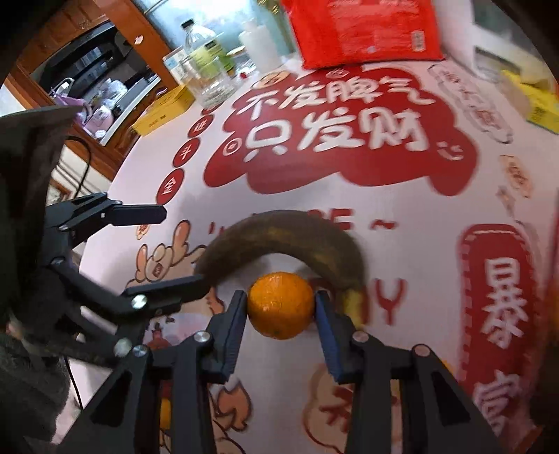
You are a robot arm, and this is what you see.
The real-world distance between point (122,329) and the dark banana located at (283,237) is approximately 110 mm.
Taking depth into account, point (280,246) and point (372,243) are 68 mm apart.
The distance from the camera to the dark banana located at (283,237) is 140 mm.
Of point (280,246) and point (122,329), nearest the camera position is point (122,329).
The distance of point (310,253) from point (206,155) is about 219 mm.
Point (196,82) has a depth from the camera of 300 mm.
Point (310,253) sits 132 mm from the camera.
